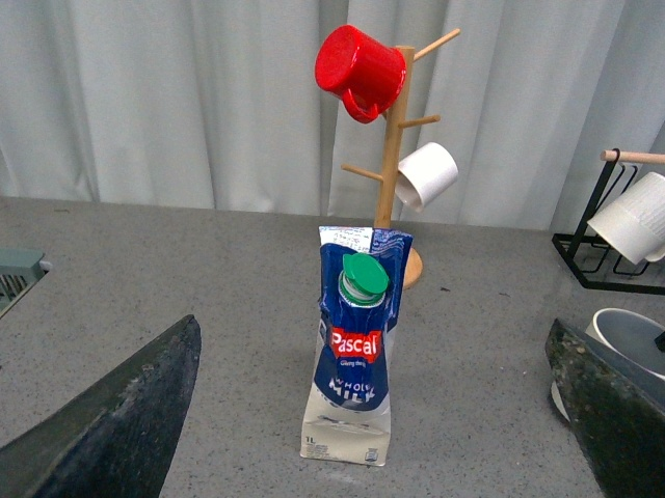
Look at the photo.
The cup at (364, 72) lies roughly thirty-six centimetres from the fingertips.
